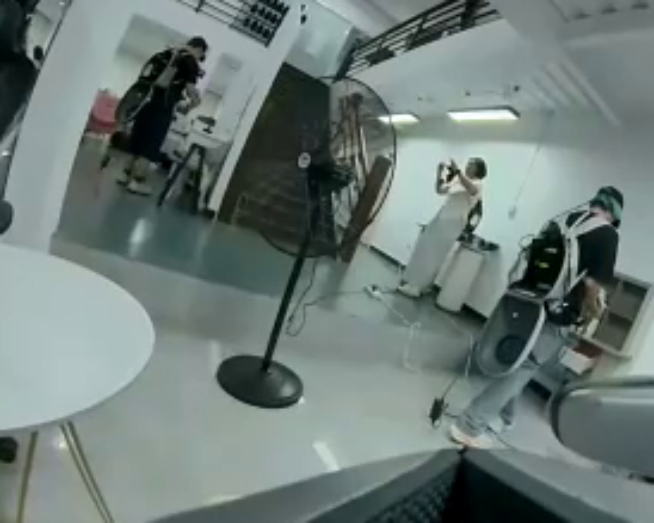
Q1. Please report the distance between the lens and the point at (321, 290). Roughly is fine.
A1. 2.7 m

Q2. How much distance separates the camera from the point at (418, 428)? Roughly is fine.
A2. 1.7 m

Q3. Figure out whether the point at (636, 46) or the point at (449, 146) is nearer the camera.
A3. the point at (636, 46)

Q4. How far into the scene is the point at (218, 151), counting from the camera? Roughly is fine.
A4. 3.5 m

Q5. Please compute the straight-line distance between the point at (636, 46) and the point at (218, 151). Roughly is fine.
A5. 3.6 m

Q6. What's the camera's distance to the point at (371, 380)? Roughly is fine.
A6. 2.1 m

